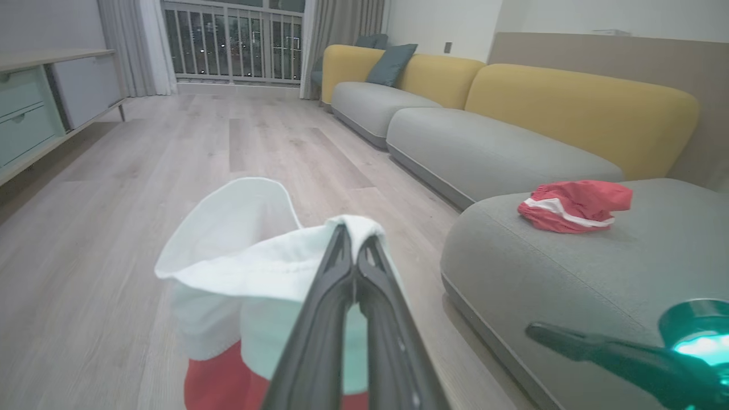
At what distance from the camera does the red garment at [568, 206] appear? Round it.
That's 58cm.

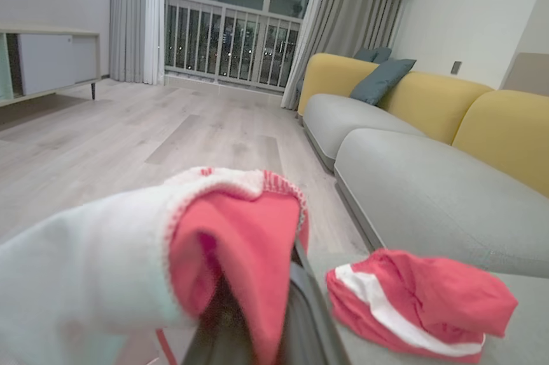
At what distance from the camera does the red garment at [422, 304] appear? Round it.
That's 34cm.

